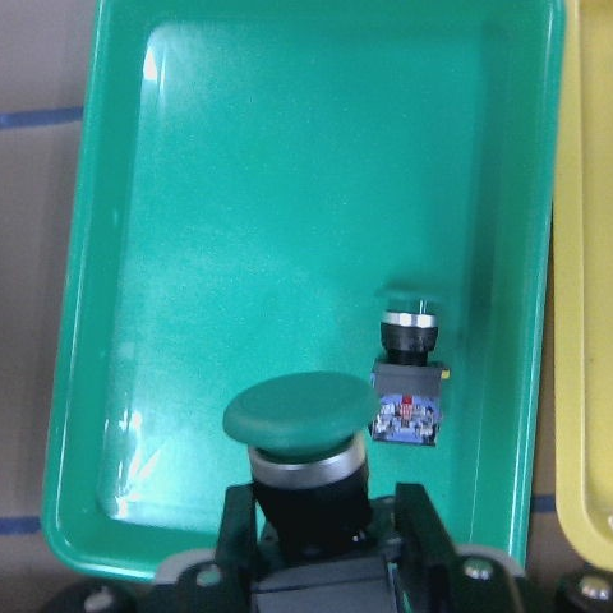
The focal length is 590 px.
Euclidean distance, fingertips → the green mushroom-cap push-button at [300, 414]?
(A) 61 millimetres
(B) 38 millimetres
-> B
